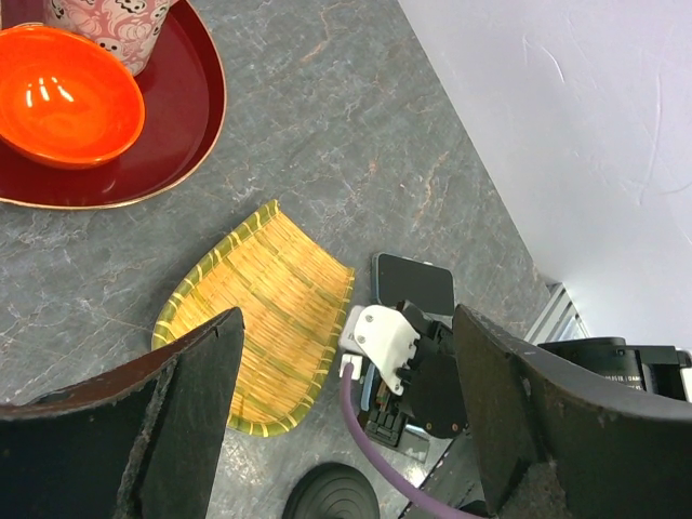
the orange bowl at column 70, row 100 camera depth - 345 millimeters
depth at the phone at column 400, row 278 - 561 millimeters
axial distance tip to the red tray at column 181, row 81 - 347 millimeters
